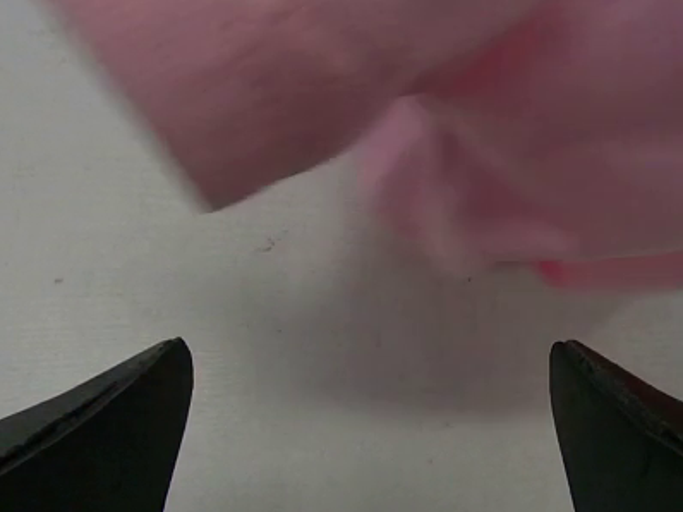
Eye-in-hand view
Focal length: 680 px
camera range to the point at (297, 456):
34 centimetres.
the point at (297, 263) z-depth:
36 centimetres.
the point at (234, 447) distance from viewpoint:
33 centimetres.
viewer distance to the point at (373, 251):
37 centimetres.
